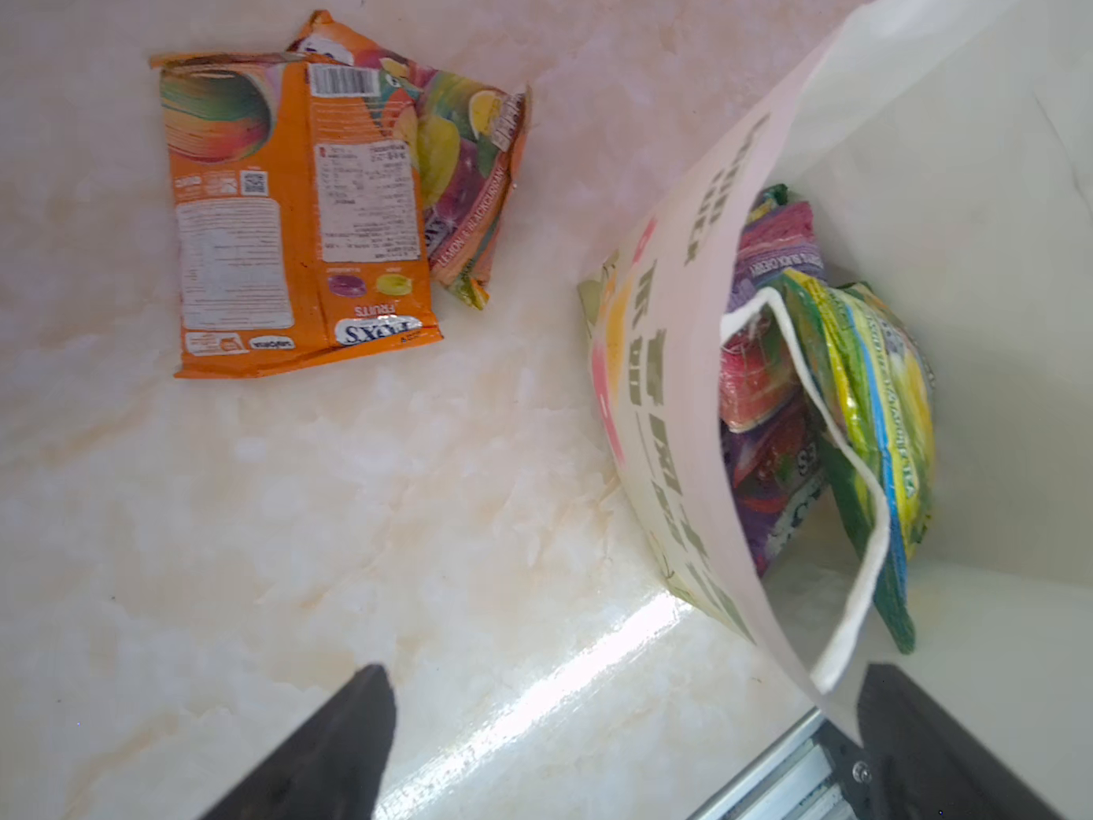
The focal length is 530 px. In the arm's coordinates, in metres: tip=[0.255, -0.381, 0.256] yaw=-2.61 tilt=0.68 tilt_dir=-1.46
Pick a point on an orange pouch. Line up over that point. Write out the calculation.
Orange pouch: at (289, 132)
Spot straight below the gripper: (492, 542)
Gap right in the image ≈ -0.113 m
Gap up in the image ≈ 0.201 m
Image right, in the arm's axes = (cos(yaw), sin(yaw)) = (cos(-2.61), sin(-2.61)) = (-0.862, -0.507)
Image up, in the arm's axes = (-sin(yaw), cos(yaw)) = (0.507, -0.862)
Move = gap right · image right + gap up · image up = -0.113 · (-0.862, -0.507) + 0.201 · (0.507, -0.862) = (0.199, -0.116) m
New position = tip + move = (0.255, -0.381) + (0.199, -0.116) = (0.454, -0.497) m
Length of the move = √(0.199² + (-0.116)²) = 0.230 m
Lined up before the move (within 0.02 m)? 0.230 ≥ 0.02, so no
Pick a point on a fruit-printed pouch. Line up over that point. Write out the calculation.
Fruit-printed pouch: at (473, 120)
Spot straight below the gripper: (492, 542)
Gap right in the image ≈ -0.023 m
Gap up in the image ≈ 0.228 m
Image right, in the arm's axes = (cos(yaw), sin(yaw)) = (cos(-2.61), sin(-2.61)) = (-0.862, -0.507)
Image up, in the arm's axes = (-sin(yaw), cos(yaw)) = (0.507, -0.862)
Move = gap right · image right + gap up · image up = -0.023 · (-0.862, -0.507) + 0.228 · (0.507, -0.862) = (0.135, -0.185) m
New position = tip + move = (0.255, -0.381) + (0.135, -0.185) = (0.390, -0.566) m
Length of the move = √(0.135² + (-0.185)²) = 0.229 m
Lined up before the move (within 0.02 m)? 0.229 ≥ 0.02, so no
